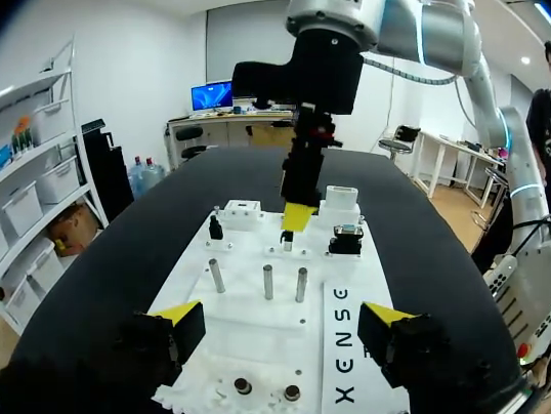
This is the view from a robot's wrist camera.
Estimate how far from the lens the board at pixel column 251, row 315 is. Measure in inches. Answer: Close to 7.1 in.
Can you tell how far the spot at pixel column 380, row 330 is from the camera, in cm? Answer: It's roughly 7.4 cm from the lens.
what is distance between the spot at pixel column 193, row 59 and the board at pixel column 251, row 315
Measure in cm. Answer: About 346.2 cm.
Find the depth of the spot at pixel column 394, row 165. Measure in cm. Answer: Close to 64.4 cm.
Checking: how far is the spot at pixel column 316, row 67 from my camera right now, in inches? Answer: That's 6.1 in.
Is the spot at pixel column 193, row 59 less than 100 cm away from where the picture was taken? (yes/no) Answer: No.
